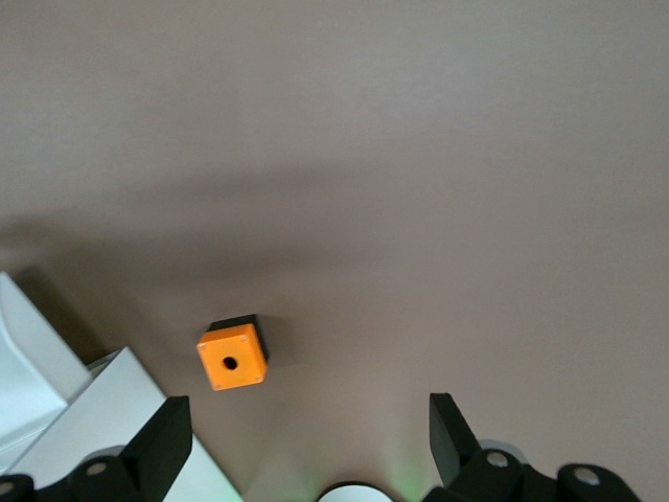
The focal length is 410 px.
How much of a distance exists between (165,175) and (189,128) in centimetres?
7.2

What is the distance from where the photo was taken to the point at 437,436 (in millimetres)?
140

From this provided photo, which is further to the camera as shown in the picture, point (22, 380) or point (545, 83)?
point (22, 380)

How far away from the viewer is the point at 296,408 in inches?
25.62

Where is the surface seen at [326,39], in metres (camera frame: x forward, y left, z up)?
(0.483, 0.013, 0.256)

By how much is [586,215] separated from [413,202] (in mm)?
236

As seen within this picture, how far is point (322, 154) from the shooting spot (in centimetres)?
52.6

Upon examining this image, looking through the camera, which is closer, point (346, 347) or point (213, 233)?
point (213, 233)

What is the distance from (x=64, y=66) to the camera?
0.500m

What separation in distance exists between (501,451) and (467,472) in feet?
0.041

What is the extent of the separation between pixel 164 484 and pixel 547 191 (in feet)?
1.799

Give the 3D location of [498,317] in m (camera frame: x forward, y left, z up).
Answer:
(0.592, -0.236, -0.095)

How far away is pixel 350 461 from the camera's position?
68.3cm

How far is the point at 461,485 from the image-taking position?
9.5 cm

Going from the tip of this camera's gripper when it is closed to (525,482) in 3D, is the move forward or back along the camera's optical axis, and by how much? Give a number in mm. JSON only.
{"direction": "back", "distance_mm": 65}

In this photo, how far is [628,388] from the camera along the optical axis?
624 millimetres

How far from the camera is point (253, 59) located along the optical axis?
0.492 m

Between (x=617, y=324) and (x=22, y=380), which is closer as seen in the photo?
(x=22, y=380)

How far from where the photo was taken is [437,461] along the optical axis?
13.6 centimetres

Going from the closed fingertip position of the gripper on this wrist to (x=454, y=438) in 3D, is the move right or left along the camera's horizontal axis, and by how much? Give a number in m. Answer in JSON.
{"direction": "right", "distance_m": 0.045}

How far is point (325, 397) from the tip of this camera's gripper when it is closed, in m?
0.509

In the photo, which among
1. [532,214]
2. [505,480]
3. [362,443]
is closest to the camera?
[505,480]

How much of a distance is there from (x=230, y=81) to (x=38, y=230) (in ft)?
1.145

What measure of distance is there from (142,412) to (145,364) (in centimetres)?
7.8

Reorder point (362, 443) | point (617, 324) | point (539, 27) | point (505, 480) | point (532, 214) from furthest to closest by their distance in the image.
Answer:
point (362, 443) → point (617, 324) → point (532, 214) → point (539, 27) → point (505, 480)

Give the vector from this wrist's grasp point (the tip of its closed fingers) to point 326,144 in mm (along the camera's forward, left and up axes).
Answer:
(358, 3, 199)

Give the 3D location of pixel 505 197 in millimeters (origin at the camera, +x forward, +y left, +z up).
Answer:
(537, -224, 74)
